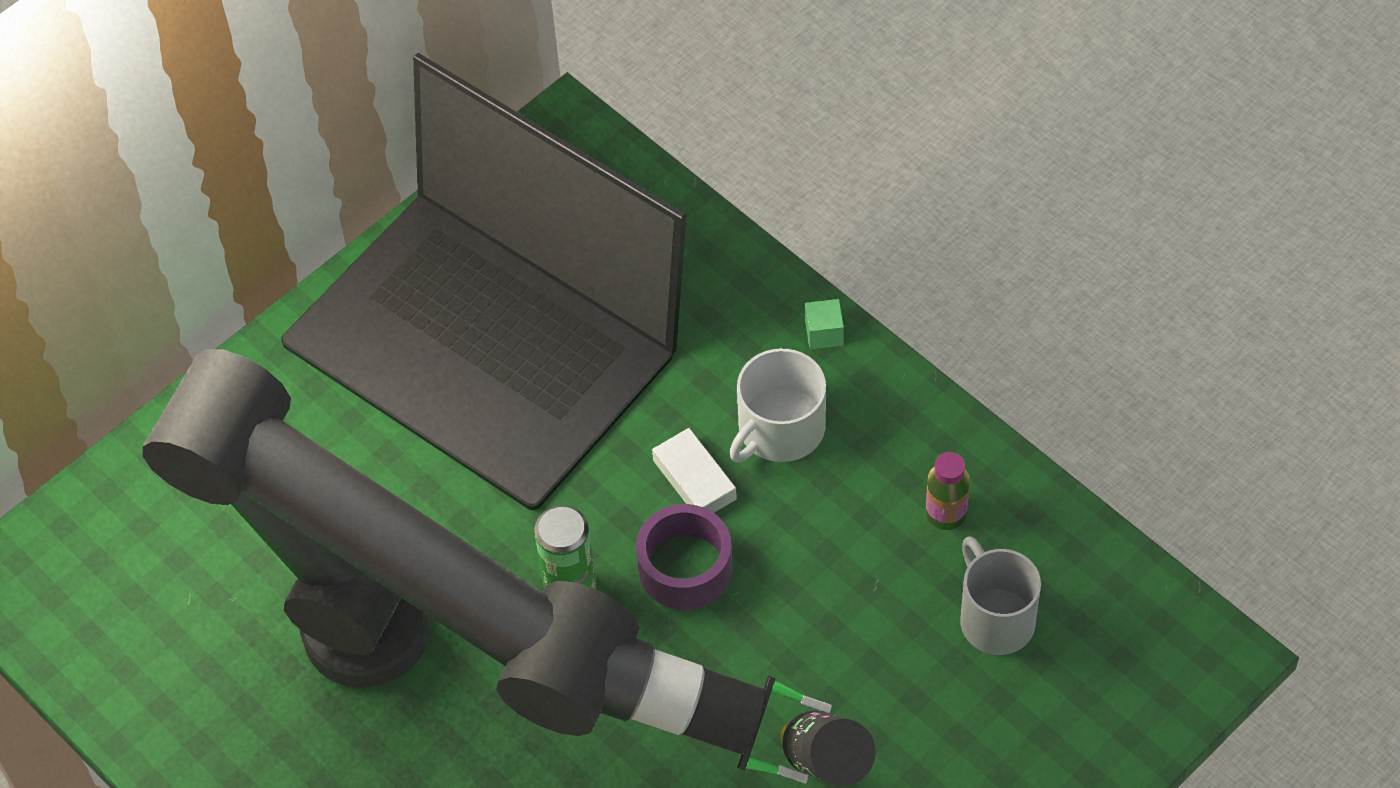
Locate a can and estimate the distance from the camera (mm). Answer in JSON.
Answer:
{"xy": [565, 547], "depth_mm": 2852}

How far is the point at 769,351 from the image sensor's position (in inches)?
119.35

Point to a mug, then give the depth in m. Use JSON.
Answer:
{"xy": [998, 599], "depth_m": 2.952}

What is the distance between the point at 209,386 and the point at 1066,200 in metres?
1.853

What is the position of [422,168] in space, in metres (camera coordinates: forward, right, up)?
(3.190, -0.302, 0.245)

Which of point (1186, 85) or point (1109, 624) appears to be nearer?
point (1109, 624)

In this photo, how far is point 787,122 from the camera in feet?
14.142

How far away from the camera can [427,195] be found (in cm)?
321.8

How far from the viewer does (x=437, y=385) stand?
3.100m

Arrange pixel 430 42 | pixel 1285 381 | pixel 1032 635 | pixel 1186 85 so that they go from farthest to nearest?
pixel 1186 85, pixel 1285 381, pixel 430 42, pixel 1032 635

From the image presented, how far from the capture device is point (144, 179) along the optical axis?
9.563 feet

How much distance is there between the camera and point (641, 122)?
4.320 m

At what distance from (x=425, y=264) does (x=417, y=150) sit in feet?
0.405

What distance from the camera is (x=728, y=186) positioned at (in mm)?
4253

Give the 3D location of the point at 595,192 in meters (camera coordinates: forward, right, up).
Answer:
(3.009, -0.107, 0.207)

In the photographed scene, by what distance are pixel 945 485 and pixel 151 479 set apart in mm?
829

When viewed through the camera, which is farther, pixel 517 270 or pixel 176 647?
pixel 517 270

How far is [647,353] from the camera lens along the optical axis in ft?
10.209

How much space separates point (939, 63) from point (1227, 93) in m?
0.425
